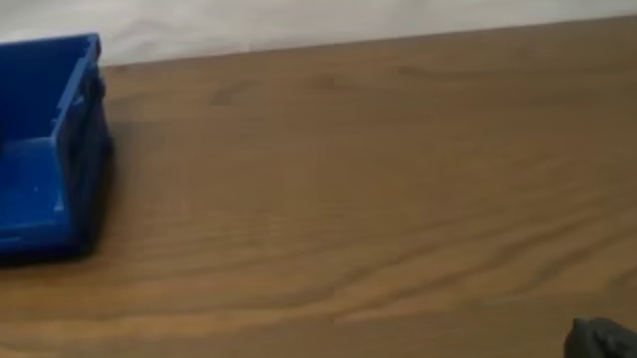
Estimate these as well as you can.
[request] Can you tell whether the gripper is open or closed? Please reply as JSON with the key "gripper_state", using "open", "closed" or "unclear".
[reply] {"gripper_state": "unclear"}
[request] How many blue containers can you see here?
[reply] There is one blue container, partly cut off at the left edge.
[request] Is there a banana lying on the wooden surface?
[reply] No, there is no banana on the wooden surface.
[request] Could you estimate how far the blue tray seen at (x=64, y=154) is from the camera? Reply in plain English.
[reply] 13.6 inches or so.
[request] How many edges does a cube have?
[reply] A cube has 12 edges.
